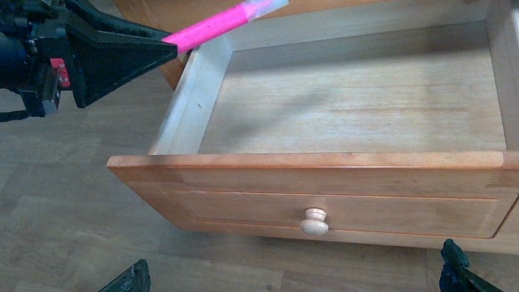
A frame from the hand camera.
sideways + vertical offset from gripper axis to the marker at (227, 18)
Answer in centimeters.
Left: 3.3 centimeters, up: 4.8 centimeters.
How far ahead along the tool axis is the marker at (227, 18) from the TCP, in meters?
0.225 meters.
